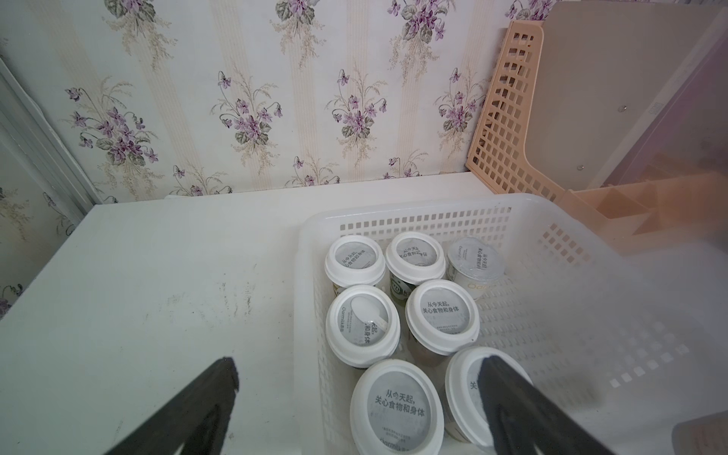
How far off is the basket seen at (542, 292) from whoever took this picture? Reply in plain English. The depth is 0.352 m.
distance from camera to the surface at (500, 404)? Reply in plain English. Around 0.082 m.
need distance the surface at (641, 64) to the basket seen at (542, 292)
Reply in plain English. My estimate is 0.315 m.
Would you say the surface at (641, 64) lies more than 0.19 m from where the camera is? Yes.
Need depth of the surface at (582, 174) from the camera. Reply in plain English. Estimated at 0.415 m.
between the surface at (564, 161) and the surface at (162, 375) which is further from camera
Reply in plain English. The surface at (564, 161) is the farther one.
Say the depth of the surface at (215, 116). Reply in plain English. About 0.471 m.
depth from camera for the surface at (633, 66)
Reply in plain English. I'd say 0.350 m.
